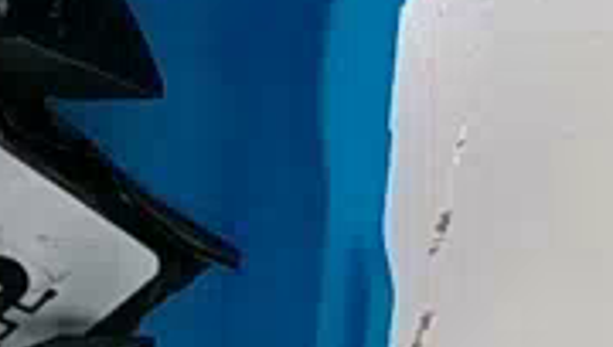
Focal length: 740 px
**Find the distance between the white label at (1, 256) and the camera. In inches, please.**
6.3 inches

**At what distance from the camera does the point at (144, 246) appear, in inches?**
6.9 inches

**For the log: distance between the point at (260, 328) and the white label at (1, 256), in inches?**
2.5 inches

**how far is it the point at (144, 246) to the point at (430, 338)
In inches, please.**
4.6 inches

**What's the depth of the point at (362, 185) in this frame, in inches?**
6.1 inches

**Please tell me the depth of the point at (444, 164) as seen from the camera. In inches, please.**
9.3 inches

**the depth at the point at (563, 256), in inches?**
10.1 inches

